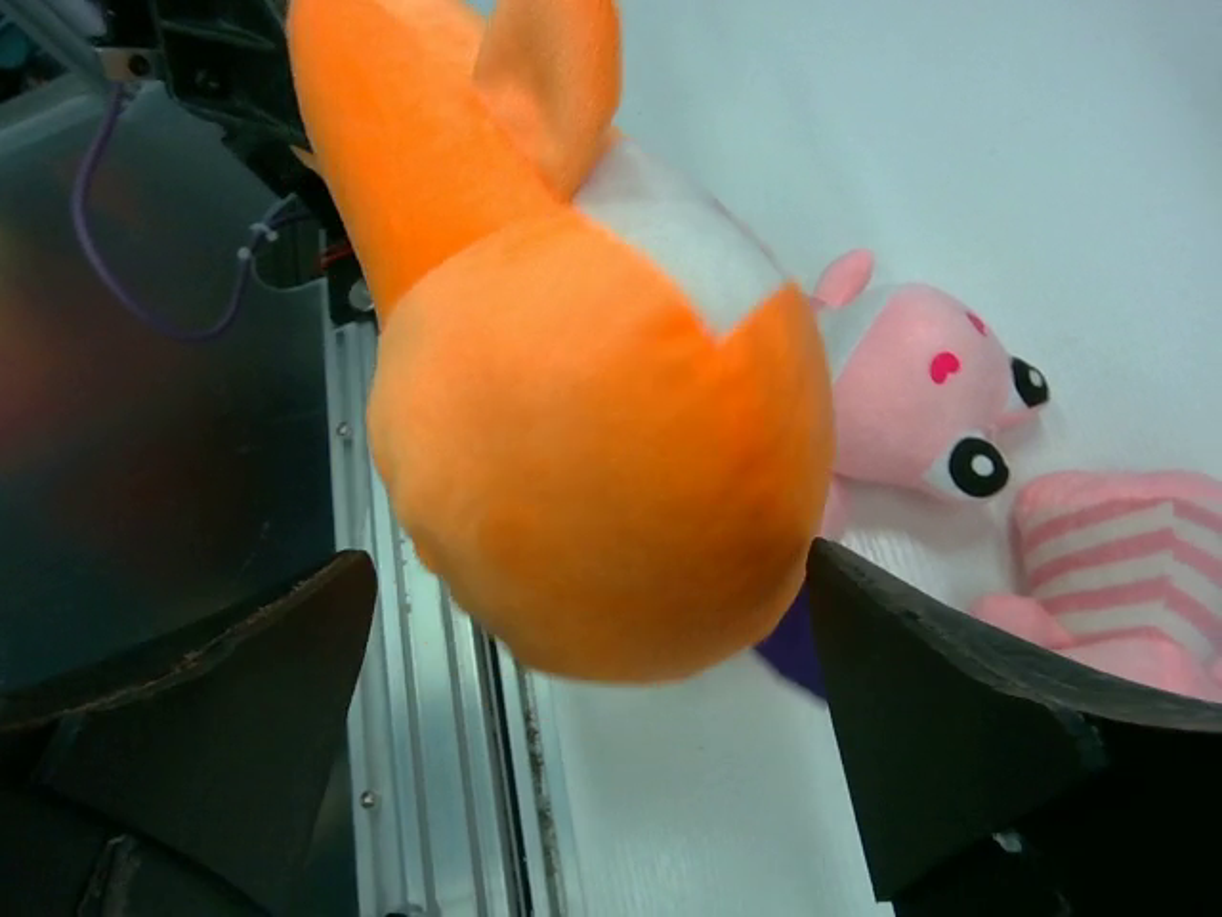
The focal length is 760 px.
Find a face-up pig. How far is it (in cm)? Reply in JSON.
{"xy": [927, 386], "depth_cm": 34.0}
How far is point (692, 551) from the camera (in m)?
0.141
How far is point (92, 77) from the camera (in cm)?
68.7
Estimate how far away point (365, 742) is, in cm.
44.5
